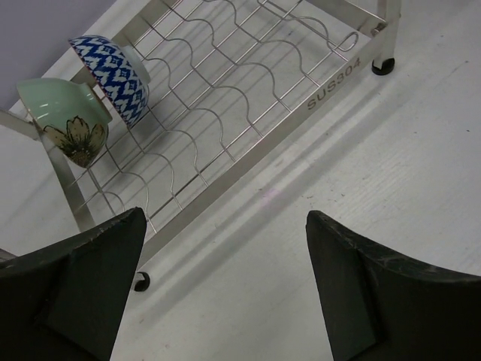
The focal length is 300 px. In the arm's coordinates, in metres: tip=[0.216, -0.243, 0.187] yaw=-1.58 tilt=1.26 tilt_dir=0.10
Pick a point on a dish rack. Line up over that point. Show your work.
Dish rack: pixel (241, 69)
Spot straight below the gripper: (288, 255)
Error right in the image ≈ -0.046 m
Error up in the image ≈ 0.248 m
Image right, in the arm's axes = (cos(yaw), sin(yaw)) = (cos(-1.58), sin(-1.58)) = (-0.009, -1.000)
Image up, in the arm's axes = (-sin(yaw), cos(yaw)) = (1.000, -0.009)
Move = error right × image right + error up × image up = -0.046 × (-0.009, -1.000) + 0.248 × (1.000, -0.009) = (0.248, 0.044) m
Target = tip + move = (0.216, -0.243) + (0.248, 0.044) = (0.464, -0.199) m
Length of the move = √(0.248² + 0.044²) = 0.252 m
Lined up to begin with (within 0.02 m)? 0.252 ≥ 0.02, so no
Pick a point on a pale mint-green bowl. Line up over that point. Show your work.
Pale mint-green bowl: pixel (68, 109)
Spot straight below the gripper: (288, 255)
Error right in the image ≈ -0.207 m
Error up in the image ≈ 0.149 m
Image right, in the arm's axes = (cos(yaw), sin(yaw)) = (cos(-1.58), sin(-1.58)) = (-0.009, -1.000)
Image up, in the arm's axes = (-sin(yaw), cos(yaw)) = (1.000, -0.009)
Move = error right × image right + error up × image up = -0.207 × (-0.009, -1.000) + 0.149 × (1.000, -0.009) = (0.151, 0.206) m
Target = tip + move = (0.216, -0.243) + (0.151, 0.206) = (0.367, -0.037) m
Length of the move = √(0.151² + 0.206²) = 0.255 m
Lined up to begin with (within 0.02 m)? 0.255 ≥ 0.02, so no
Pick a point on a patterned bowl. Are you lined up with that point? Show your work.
Patterned bowl: pixel (116, 75)
Spot straight below the gripper: (288, 255)
Error right in the image ≈ -0.150 m
Error up in the image ≈ 0.180 m
Image right, in the arm's axes = (cos(yaw), sin(yaw)) = (cos(-1.58), sin(-1.58)) = (-0.009, -1.000)
Image up, in the arm's axes = (-sin(yaw), cos(yaw)) = (1.000, -0.009)
Move = error right × image right + error up × image up = -0.150 × (-0.009, -1.000) + 0.180 × (1.000, -0.009) = (0.181, 0.148) m
Target = tip + move = (0.216, -0.243) + (0.181, 0.148) = (0.397, -0.095) m
Length of the move = √(0.181² + 0.148²) = 0.234 m
Lined up (within 0.02 m)? 0.234 ≥ 0.02, so no
